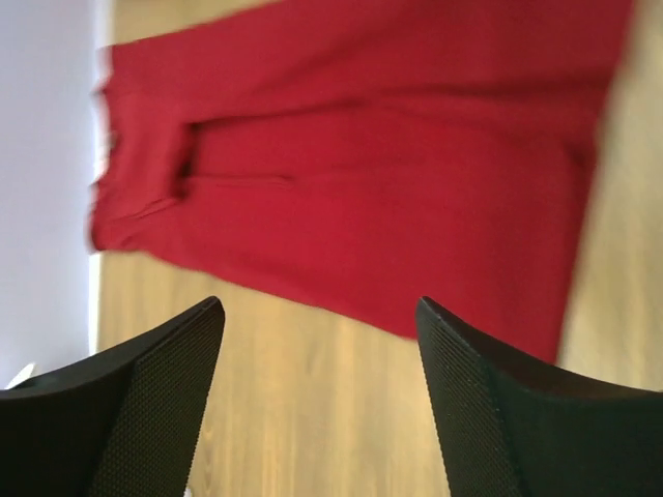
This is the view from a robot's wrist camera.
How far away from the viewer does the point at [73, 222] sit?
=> approx. 624 mm
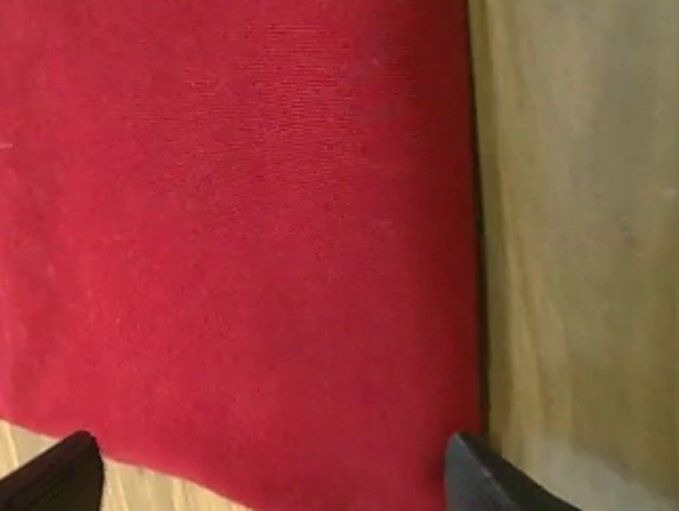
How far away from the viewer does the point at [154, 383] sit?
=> approx. 207 mm
